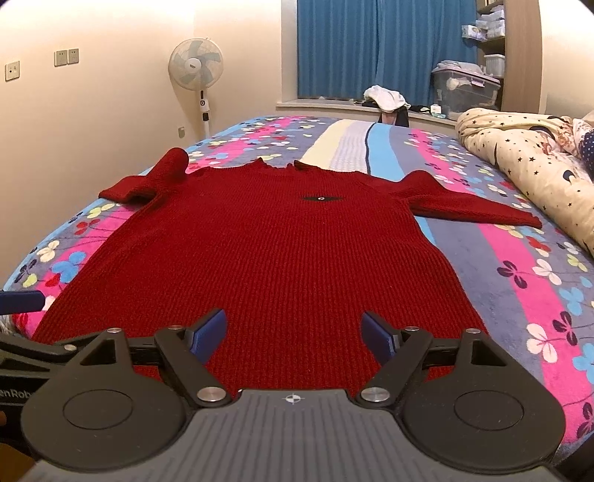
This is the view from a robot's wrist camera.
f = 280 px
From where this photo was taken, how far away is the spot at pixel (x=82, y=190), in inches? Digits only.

48.4

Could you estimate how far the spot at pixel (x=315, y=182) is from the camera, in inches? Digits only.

22.9

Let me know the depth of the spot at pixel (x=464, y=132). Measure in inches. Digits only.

45.9

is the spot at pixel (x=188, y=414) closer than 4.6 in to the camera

Yes.

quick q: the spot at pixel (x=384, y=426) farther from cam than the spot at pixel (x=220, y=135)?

No.

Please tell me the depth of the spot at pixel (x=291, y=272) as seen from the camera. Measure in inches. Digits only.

13.1

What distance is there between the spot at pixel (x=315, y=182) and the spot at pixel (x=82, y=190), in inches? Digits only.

56.2

